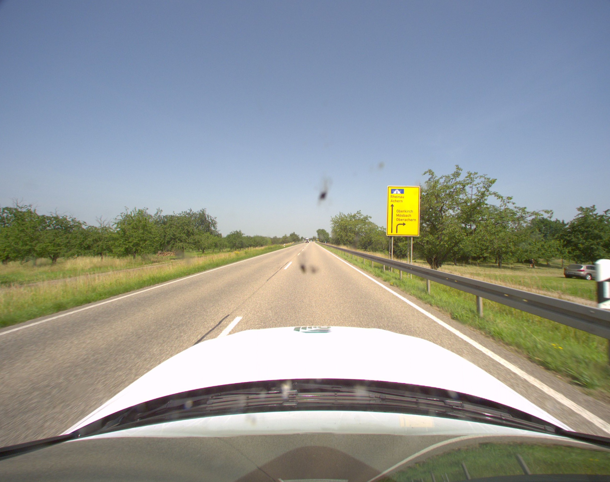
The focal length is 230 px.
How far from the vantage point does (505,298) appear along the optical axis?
3804mm

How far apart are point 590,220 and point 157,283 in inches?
2141

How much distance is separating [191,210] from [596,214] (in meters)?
86.7

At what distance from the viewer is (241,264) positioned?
1546 centimetres

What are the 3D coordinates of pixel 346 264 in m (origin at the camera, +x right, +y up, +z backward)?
(2.39, -1.58, -14.89)

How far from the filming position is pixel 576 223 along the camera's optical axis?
35.1 meters

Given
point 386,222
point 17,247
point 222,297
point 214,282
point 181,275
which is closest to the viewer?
point 222,297

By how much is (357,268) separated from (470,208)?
6.57 meters

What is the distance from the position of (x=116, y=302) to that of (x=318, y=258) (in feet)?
50.6

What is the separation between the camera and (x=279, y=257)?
22.0m

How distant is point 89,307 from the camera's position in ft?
17.7

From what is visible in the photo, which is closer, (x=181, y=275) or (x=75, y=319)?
(x=75, y=319)

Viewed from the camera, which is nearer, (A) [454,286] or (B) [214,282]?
(A) [454,286]

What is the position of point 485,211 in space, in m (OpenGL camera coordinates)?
(8.73, 1.35, -11.29)

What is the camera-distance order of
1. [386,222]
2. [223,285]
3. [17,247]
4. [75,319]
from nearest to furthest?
[75,319], [223,285], [386,222], [17,247]

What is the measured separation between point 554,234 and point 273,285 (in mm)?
49887

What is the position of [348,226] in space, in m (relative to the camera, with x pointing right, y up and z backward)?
(6.69, 2.26, -39.18)

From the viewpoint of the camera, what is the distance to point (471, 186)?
41.0 ft

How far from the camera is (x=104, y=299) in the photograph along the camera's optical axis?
6.17 metres

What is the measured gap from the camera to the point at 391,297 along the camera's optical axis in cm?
604

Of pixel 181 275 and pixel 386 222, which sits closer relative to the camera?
pixel 181 275

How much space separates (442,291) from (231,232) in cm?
6310

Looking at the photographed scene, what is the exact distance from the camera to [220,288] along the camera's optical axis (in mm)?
7419
